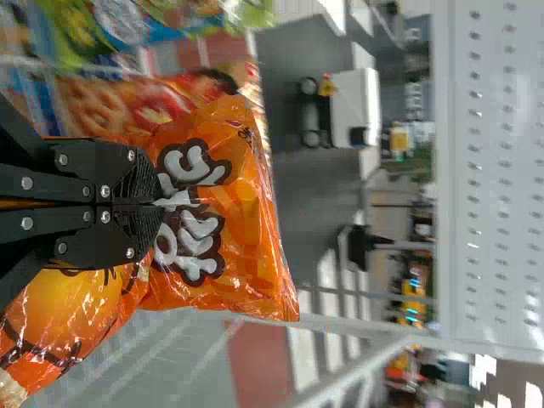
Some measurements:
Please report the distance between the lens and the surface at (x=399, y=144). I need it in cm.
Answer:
722.7
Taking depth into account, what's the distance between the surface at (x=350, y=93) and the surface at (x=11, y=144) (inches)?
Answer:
131.2
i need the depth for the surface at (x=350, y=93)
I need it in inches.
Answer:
124.9
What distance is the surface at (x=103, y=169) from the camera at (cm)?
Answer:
12.6
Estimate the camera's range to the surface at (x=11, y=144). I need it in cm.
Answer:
9.7
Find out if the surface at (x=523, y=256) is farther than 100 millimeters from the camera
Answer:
yes
